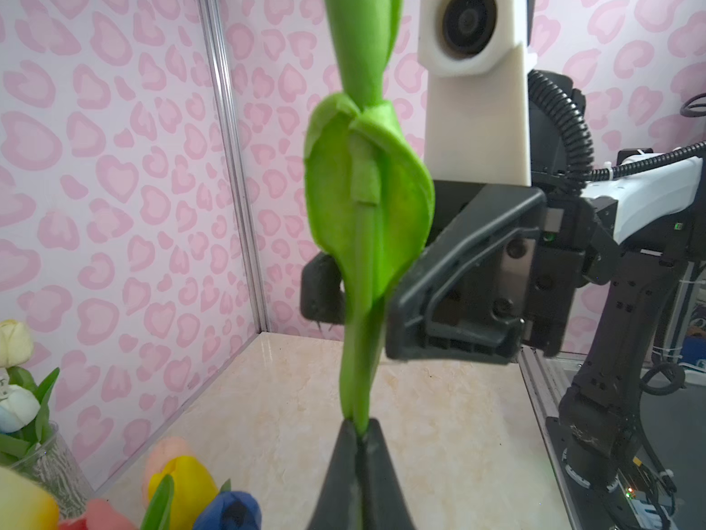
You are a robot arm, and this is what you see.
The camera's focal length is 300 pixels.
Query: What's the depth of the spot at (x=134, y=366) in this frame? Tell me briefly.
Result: 58.5 cm from the camera.
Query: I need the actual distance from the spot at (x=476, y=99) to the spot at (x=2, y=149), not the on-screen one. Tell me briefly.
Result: About 59.4 cm, straight-line.
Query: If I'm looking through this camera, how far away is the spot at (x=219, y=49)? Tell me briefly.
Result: It's roughly 72.6 cm from the lens.
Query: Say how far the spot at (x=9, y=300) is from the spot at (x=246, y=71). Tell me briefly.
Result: Best guess: 62.2 cm.
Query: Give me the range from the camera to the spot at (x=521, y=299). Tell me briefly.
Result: Approximately 11.5 cm.
